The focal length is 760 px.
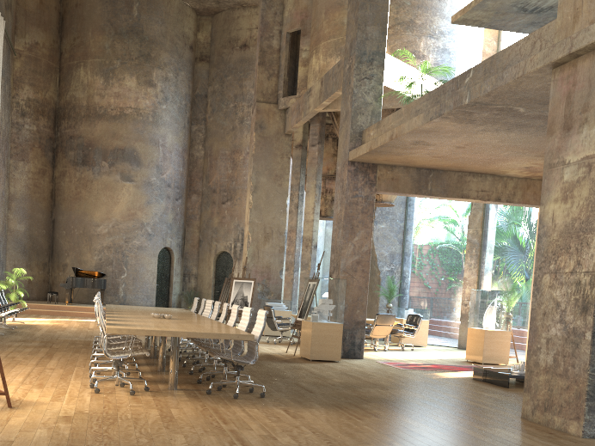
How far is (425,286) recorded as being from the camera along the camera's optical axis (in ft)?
124

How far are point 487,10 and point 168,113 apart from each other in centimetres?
1661

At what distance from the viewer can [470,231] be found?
67.4 feet

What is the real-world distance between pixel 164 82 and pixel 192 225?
5.39 metres

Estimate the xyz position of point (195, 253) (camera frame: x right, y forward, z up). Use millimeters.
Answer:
(-3989, 29616, -1163)

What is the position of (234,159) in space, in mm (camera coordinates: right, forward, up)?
(-2371, 28792, 2336)

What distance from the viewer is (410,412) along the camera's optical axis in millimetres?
8333

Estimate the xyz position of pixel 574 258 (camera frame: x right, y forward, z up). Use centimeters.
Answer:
(282, 794, -37)

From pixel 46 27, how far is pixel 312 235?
1369cm

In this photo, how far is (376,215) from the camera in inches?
869

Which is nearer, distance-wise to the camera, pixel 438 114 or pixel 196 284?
pixel 438 114

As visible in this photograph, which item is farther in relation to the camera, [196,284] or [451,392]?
[196,284]

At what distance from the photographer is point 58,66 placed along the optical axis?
28.7 metres

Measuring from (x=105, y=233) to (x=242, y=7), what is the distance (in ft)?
32.0

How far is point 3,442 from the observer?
17.6 feet

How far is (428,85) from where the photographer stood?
1818 centimetres

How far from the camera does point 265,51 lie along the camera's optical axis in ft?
72.9

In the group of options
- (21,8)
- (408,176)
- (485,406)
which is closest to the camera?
(485,406)

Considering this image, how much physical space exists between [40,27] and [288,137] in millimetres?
11410

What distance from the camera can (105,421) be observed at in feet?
21.2

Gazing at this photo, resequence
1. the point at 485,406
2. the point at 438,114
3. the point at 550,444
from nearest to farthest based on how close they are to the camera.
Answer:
1. the point at 550,444
2. the point at 485,406
3. the point at 438,114

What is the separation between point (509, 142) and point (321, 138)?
9264mm
